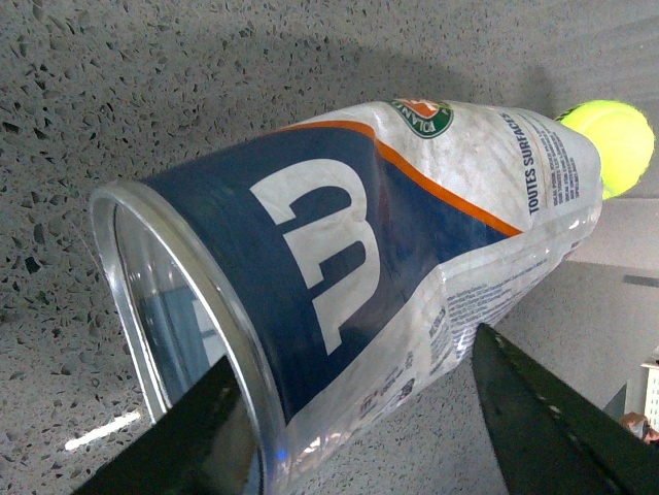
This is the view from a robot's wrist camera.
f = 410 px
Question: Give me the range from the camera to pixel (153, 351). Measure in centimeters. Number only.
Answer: 12.0

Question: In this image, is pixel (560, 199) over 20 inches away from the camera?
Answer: no

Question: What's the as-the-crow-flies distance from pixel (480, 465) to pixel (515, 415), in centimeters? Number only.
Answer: 23.5

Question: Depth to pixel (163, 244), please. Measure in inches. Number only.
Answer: 2.7

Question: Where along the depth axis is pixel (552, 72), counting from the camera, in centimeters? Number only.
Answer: 31.8

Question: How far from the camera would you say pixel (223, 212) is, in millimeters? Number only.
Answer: 73

